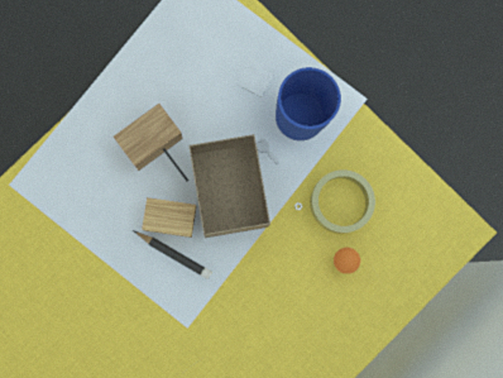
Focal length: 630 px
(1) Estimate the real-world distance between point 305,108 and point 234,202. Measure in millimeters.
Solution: 184 mm.
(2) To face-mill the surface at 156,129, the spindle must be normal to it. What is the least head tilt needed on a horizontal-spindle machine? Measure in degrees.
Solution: 90°.
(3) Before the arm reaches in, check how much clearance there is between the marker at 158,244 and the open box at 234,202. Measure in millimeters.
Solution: 38 mm.
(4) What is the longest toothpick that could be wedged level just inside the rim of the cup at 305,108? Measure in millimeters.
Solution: 80 mm.
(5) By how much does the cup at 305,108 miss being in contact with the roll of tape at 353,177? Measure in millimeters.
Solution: 61 mm.
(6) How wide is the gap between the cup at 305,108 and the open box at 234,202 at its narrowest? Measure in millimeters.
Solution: 43 mm.
